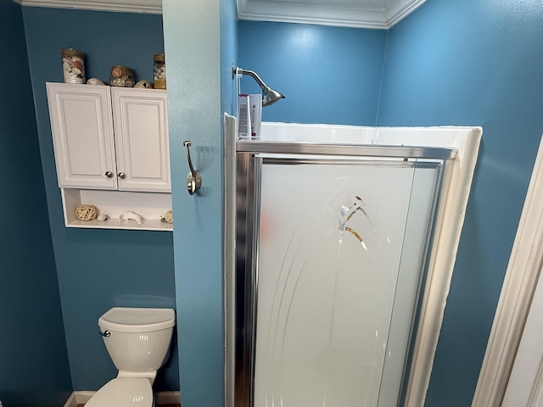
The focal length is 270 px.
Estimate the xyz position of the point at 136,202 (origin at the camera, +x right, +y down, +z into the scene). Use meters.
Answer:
(-0.82, -0.01, 1.61)

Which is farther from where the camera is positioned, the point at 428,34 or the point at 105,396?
the point at 105,396

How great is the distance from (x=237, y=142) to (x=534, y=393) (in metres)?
1.05

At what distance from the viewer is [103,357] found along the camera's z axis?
5.79ft

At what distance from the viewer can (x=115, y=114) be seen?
1.32 m

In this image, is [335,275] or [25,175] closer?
[335,275]

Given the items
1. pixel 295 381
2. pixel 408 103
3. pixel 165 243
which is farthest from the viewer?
pixel 165 243

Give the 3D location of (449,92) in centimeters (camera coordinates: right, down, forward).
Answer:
(69, -43, 103)

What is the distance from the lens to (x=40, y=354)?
58.5 inches

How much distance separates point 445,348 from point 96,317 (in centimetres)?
191

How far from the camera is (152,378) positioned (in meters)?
1.60

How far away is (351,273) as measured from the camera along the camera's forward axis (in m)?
1.01

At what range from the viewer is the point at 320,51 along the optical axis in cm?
157

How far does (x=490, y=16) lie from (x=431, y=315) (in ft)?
3.45

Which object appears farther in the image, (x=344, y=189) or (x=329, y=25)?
(x=329, y=25)

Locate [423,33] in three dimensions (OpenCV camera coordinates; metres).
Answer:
(0.70, -0.78, 1.22)

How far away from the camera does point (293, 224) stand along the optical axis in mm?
936

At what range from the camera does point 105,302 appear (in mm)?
1677

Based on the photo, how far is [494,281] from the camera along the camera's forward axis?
2.63ft

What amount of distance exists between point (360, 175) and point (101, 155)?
1.26m

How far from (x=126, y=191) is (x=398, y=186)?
135cm

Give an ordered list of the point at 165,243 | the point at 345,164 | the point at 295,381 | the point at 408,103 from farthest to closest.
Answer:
the point at 165,243 > the point at 408,103 > the point at 295,381 > the point at 345,164

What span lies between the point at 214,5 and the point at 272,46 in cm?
97
